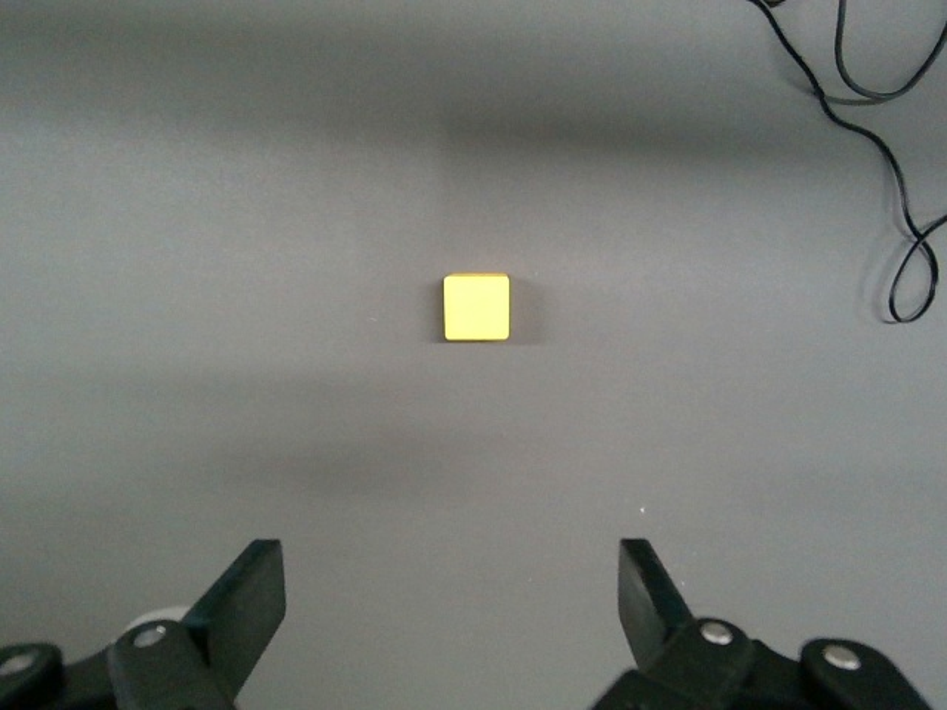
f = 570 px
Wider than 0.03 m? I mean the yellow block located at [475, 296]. yep
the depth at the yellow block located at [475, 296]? 449 mm
